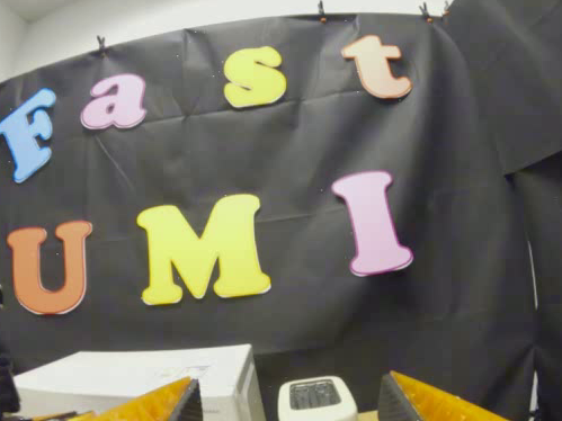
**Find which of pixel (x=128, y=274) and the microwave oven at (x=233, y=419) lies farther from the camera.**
That would be pixel (x=128, y=274).

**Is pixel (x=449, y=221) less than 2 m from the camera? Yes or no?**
yes

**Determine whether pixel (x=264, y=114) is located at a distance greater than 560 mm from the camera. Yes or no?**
yes

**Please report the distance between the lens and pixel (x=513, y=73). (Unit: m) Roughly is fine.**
Looks like 0.84 m.

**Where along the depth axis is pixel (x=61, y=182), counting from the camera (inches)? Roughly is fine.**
Approximately 39 in.

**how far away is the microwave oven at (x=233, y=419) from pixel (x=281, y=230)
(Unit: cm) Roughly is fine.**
It's about 63 cm.

